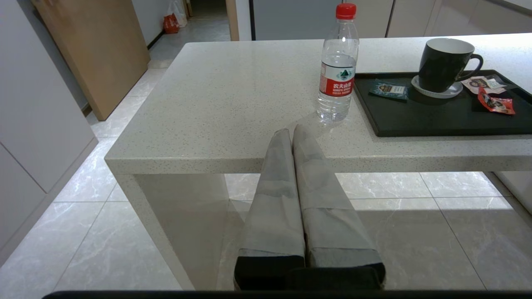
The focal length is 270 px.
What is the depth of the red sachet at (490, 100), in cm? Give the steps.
Physical size ~ 7.6 cm
Opposite edges: (477, 95), (513, 110)
Size in the image = sqrt((513 - 477)**2 + (110 - 95)**2) = 39 px
Depth = focal length * physical size / size in the image = 270 * 7.6 / 39 = 52.6 cm
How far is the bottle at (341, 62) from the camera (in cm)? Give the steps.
Physical size ~ 6.0 cm
Opposite edges: (321, 60), (356, 64)
Size in the image = sqrt((356 - 321)**2 + (64 - 60)**2) = 35 px
Depth = focal length * physical size / size in the image = 270 * 6.0 / 35 = 46.3 cm
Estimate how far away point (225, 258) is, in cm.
125.0
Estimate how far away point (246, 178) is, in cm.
161.5
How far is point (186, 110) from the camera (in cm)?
59.4
